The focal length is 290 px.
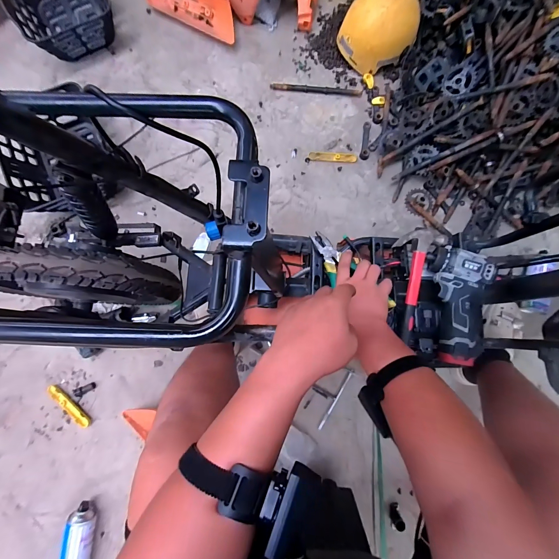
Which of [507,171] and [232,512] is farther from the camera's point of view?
[507,171]

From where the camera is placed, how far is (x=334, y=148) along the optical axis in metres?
0.94

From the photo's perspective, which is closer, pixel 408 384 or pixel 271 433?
pixel 271 433

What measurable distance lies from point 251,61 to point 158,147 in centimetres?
44.1

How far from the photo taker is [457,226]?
35.83 inches

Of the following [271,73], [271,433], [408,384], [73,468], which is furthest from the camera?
[271,73]

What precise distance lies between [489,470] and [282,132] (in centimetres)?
96.8

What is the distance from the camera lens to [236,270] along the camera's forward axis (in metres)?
0.23

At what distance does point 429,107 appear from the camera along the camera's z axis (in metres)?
0.88

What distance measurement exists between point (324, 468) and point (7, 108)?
3.160ft

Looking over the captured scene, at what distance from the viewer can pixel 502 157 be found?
2.919ft

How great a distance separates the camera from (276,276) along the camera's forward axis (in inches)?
22.83

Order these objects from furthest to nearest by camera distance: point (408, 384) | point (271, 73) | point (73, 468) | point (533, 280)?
1. point (271, 73)
2. point (73, 468)
3. point (533, 280)
4. point (408, 384)

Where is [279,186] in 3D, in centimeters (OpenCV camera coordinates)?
(-0.1, -29.7, 91.9)

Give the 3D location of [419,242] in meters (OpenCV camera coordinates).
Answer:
(0.258, -0.068, 0.531)

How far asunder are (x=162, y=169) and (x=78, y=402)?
2.403 feet

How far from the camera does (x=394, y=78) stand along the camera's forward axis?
3.208ft

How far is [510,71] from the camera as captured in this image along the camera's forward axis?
81.1 cm

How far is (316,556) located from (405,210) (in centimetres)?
87.1

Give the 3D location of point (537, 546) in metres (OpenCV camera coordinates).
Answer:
(0.179, 0.185, 0.200)

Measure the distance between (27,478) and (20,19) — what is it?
139.2cm

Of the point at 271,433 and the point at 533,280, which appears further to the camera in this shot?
the point at 533,280

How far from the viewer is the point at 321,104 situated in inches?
38.14
